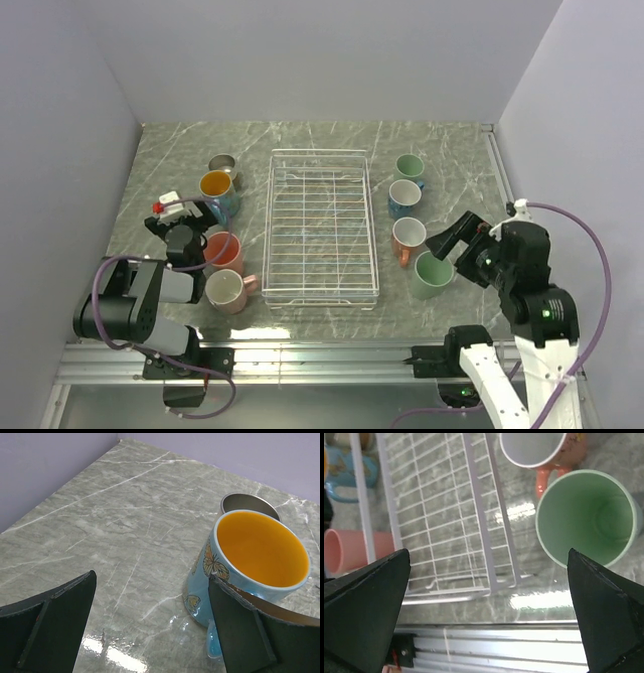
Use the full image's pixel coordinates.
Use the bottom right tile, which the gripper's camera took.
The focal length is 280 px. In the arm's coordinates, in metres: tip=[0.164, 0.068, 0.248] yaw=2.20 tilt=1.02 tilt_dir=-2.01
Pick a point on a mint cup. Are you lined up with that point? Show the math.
Mint cup: at (588, 518)
Going straight down, the gripper lands at: (615, 532)
Gap right in the picture ≈ -0.026 m
Gap up in the picture ≈ 0.017 m
Picture right, in the arm's axes = (cos(yaw), sin(yaw)) = (cos(2.20), sin(2.20)) = (-0.589, 0.808)
Picture up, in the arm's axes = (-sin(yaw), cos(yaw)) = (-0.808, -0.589)
Move = gap right * picture right + gap up * picture up = -0.026 * (-0.589, 0.808) + 0.017 * (-0.808, -0.589) = (0.002, -0.031) m
Goal = tip + move = (0.164, 0.068) + (0.002, -0.031) = (0.166, 0.037) m
Distance to move = sqrt(0.002^2 + (-0.031)^2) = 0.031 m
Lined up (within 0.02 m)? 0.031 >= 0.02, so no
